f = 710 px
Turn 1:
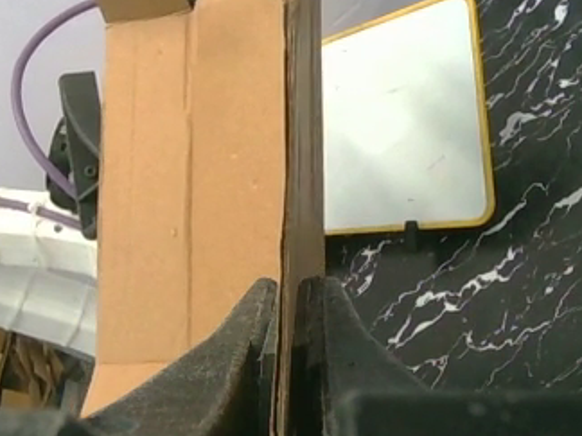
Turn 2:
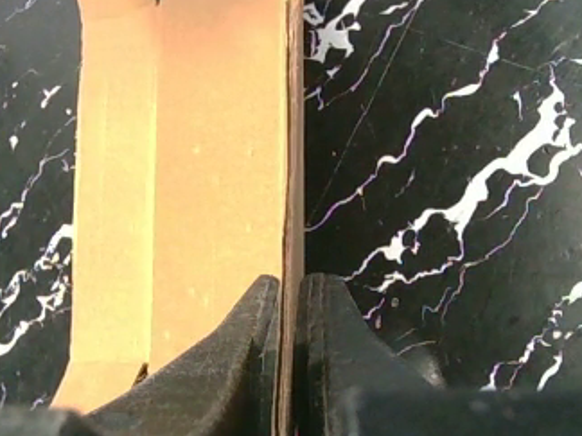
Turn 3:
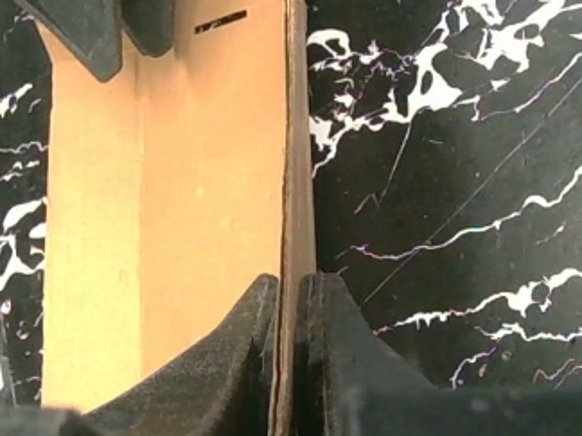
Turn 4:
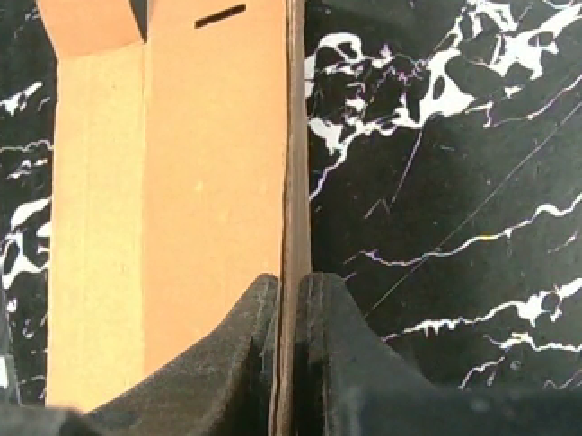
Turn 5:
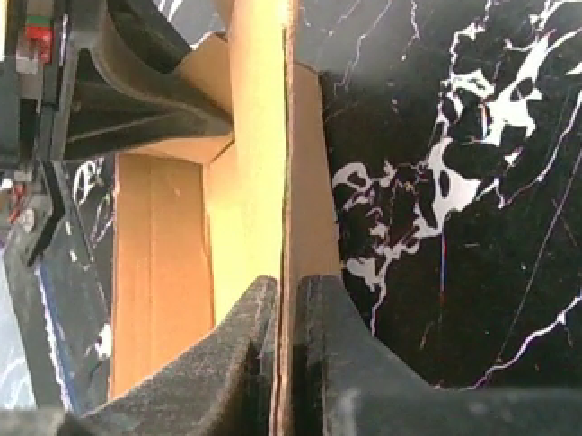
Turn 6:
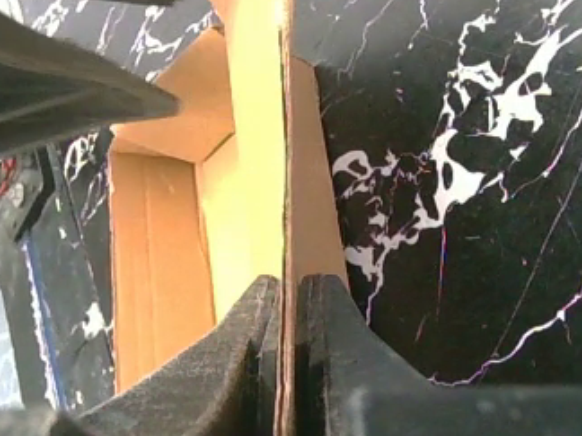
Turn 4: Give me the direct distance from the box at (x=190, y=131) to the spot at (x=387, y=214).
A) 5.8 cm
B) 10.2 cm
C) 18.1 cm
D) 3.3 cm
B
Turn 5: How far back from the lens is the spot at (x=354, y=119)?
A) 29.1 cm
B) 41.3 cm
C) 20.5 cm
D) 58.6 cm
A
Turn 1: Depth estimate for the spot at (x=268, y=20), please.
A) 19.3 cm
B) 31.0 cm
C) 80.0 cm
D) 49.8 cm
B
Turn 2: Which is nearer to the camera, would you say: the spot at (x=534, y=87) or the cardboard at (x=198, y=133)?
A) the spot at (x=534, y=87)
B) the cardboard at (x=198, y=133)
A
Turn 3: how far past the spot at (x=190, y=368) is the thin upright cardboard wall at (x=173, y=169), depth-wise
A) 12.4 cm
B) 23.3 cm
B
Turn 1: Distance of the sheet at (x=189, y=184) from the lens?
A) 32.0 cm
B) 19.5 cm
A
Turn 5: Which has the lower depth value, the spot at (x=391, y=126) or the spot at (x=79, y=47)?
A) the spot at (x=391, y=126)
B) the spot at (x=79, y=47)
B
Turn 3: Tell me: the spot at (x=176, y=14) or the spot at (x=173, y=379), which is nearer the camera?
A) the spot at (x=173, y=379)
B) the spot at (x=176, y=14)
A
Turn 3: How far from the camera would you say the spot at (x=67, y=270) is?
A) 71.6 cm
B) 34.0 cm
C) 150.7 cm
B
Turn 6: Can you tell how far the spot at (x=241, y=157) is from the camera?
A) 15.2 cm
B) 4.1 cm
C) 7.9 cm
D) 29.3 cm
D
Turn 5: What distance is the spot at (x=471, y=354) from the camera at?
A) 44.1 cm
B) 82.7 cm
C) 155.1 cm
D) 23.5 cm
D
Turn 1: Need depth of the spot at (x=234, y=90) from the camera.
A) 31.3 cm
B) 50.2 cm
A
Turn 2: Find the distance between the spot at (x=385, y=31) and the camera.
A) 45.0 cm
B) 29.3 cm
B
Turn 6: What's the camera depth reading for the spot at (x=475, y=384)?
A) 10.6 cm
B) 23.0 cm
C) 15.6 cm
B
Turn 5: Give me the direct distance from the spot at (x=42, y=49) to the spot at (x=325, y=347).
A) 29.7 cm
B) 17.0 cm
B
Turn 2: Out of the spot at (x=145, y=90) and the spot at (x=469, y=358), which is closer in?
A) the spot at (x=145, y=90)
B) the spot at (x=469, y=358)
B
